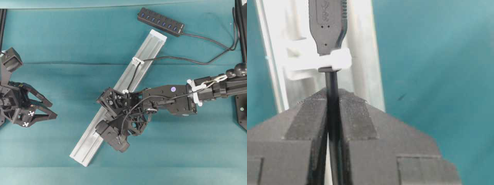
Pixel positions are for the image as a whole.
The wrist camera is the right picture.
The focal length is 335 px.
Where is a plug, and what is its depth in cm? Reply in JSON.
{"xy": [328, 18], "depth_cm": 11.8}
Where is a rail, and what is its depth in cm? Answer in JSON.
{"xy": [358, 34], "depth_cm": 19.6}
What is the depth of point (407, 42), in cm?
22.9
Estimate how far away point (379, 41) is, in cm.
22.1
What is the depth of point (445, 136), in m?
0.26
